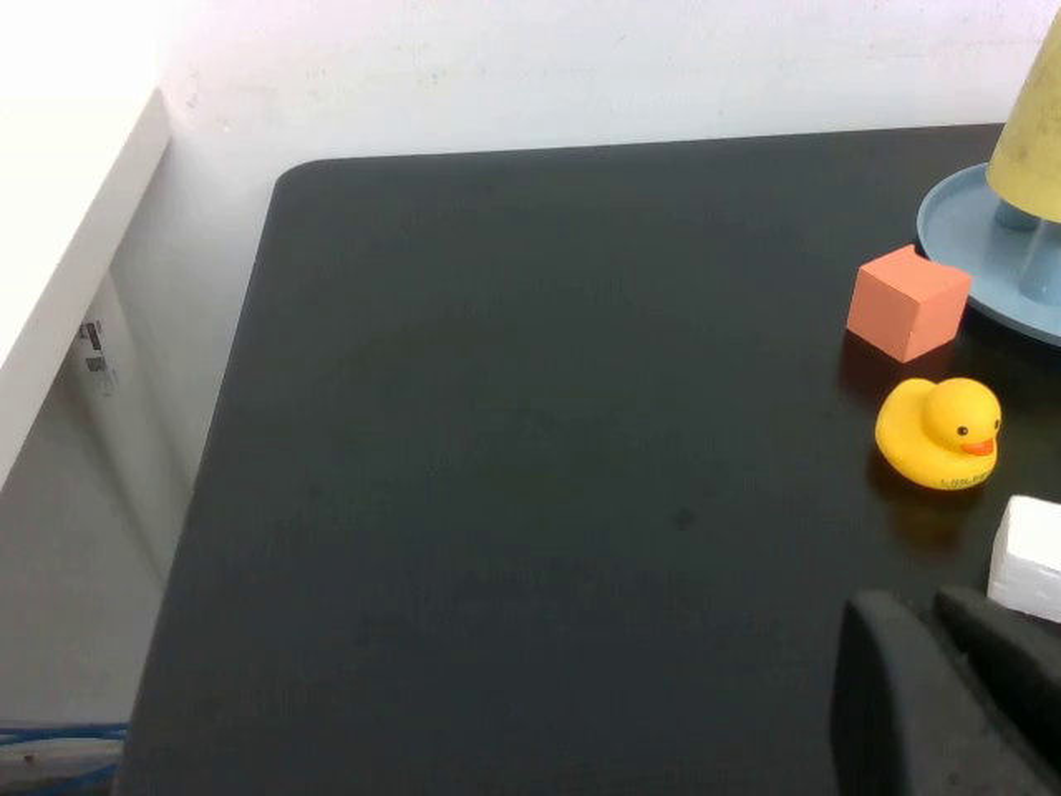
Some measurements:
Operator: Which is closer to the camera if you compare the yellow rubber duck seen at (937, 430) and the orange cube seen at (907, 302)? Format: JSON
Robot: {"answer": "yellow rubber duck"}
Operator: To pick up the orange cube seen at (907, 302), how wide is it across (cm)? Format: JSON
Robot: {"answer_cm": 5.7}
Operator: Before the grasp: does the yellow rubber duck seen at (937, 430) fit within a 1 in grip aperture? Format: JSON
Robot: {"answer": false}
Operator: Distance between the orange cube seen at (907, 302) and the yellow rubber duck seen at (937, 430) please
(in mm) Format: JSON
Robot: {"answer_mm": 90}
